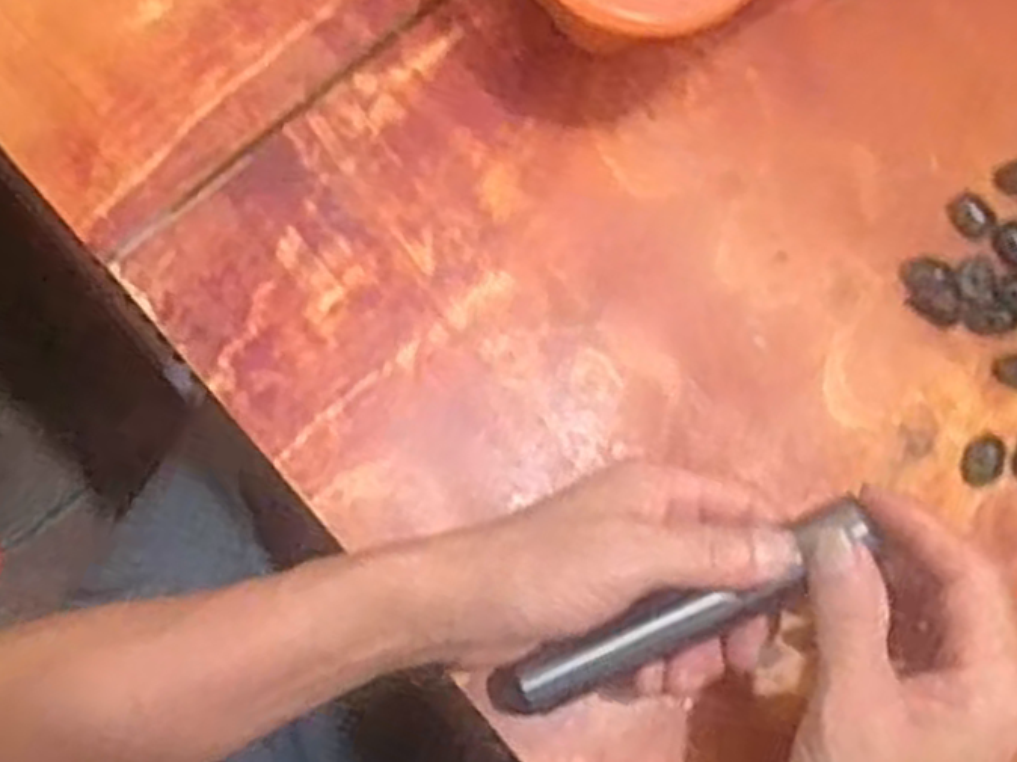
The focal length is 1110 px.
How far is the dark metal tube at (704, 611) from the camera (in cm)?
41.0
